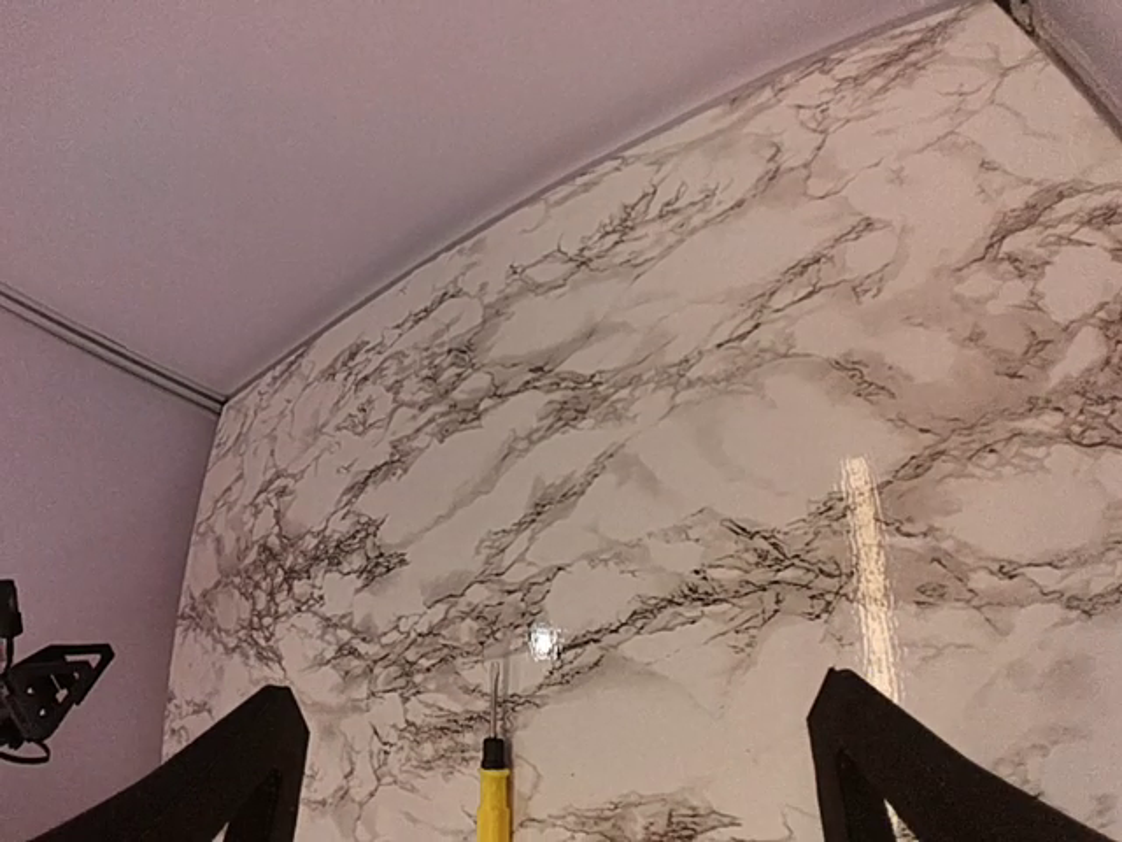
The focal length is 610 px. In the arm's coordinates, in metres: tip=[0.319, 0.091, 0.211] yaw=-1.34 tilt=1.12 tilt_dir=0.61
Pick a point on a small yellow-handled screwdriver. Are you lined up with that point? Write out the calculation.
Small yellow-handled screwdriver: pixel (497, 793)
Going straight down, the gripper lands at: (825, 705)
Gap right in the picture ≈ -0.189 m
Gap up in the picture ≈ -0.040 m
Picture right, in the arm's axes = (cos(yaw), sin(yaw)) = (cos(-1.34), sin(-1.34)) = (0.229, -0.973)
Picture up, in the arm's axes = (-sin(yaw), cos(yaw)) = (0.973, 0.229)
Move = gap right * picture right + gap up * picture up = -0.189 * (0.229, -0.973) + (-0.040) * (0.973, 0.229) = (-0.082, 0.175) m
Goal = tip + move = (0.319, 0.091) + (-0.082, 0.175) = (0.237, 0.266) m
Distance to move = sqrt((-0.082)^2 + 0.175^2) = 0.193 m
Lined up (within 0.02 m)? 0.193 >= 0.02, so no
